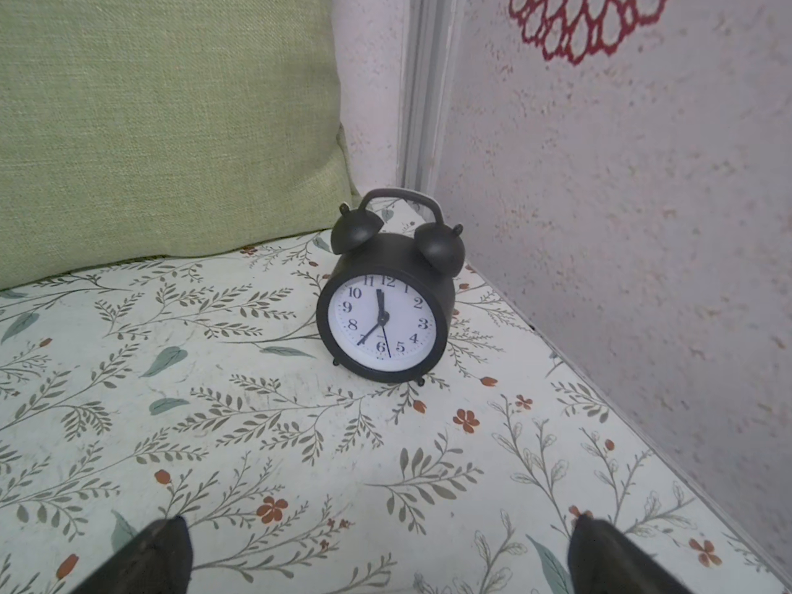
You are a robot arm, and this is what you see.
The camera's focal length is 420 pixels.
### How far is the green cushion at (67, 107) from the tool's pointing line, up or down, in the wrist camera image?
Target offset 7.6 cm up.

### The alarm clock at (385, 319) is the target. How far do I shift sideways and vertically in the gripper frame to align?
It's 0.3 cm to the right and 3.8 cm down.

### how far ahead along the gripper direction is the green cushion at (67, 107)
About 24.3 cm along the axis.

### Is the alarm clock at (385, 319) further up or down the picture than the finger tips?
In the picture, the alarm clock at (385, 319) appears further up.

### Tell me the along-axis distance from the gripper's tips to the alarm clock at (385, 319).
Estimated 17.4 cm.

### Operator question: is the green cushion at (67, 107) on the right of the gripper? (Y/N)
N.

